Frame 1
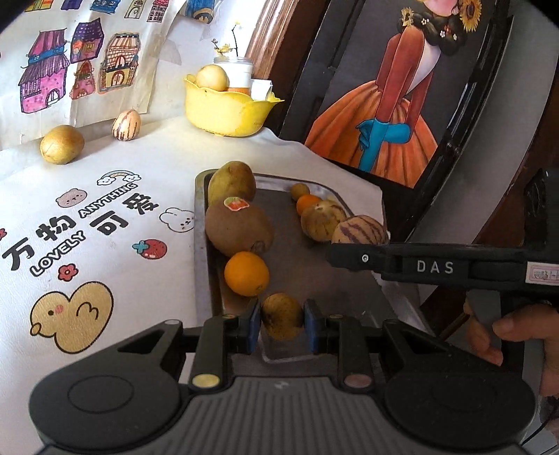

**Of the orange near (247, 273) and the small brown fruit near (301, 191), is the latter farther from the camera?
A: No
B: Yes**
B

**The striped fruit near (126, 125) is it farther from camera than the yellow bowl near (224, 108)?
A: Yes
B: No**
B

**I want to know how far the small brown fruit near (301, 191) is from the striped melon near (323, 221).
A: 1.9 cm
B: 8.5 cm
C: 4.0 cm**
B

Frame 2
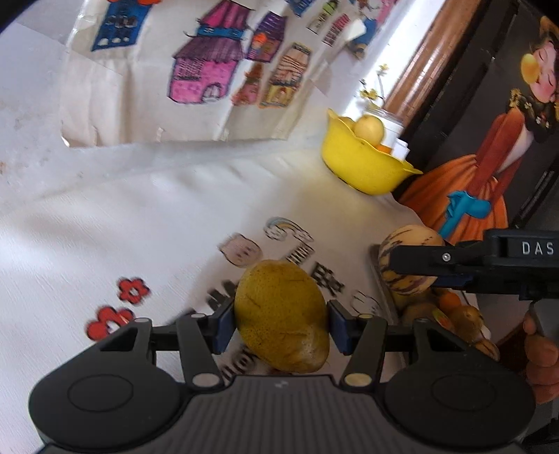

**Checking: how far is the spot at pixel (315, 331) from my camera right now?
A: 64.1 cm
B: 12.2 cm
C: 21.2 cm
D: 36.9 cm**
B

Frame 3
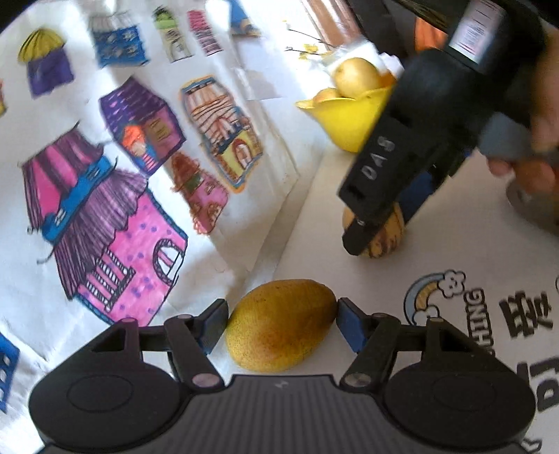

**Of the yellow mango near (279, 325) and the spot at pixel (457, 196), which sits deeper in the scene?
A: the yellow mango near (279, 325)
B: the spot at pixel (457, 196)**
B

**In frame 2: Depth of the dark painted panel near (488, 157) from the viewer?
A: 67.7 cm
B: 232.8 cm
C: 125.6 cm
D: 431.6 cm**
A

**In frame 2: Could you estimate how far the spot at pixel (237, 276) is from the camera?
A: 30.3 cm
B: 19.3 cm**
B

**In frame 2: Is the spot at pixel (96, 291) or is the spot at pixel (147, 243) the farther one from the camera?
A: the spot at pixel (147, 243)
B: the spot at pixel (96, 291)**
A

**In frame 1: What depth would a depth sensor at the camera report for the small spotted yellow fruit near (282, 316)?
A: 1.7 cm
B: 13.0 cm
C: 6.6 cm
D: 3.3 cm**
B

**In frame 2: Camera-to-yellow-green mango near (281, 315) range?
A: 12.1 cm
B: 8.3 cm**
A

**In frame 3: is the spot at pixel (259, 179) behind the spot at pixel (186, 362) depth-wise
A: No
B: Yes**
B

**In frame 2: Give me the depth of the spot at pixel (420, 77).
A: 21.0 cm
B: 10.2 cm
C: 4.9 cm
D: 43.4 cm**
D

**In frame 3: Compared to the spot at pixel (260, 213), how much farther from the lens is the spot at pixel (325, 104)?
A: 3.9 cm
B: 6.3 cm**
B

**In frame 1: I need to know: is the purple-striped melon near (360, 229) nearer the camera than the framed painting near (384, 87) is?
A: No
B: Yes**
B

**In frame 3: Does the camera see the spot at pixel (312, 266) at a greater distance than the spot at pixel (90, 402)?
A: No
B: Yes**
B

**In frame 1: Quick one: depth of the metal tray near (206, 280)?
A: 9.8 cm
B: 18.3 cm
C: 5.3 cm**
B

